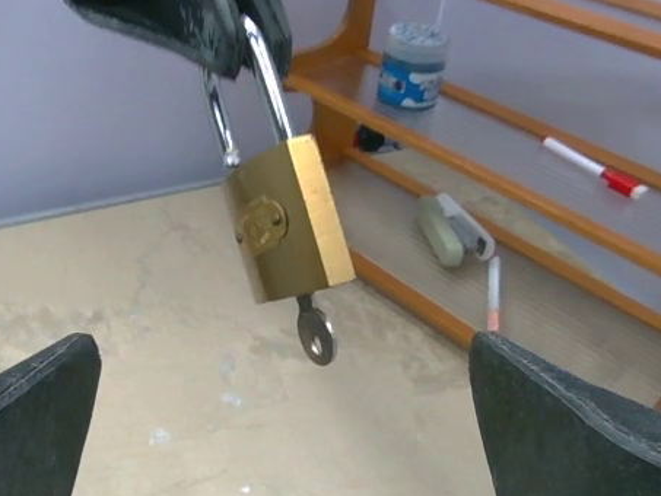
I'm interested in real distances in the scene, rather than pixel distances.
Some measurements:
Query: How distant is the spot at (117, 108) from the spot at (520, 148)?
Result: 0.457 m
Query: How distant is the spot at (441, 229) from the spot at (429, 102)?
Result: 0.135 m
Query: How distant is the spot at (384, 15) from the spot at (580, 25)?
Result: 0.332 m
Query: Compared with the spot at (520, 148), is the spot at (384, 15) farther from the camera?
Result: yes
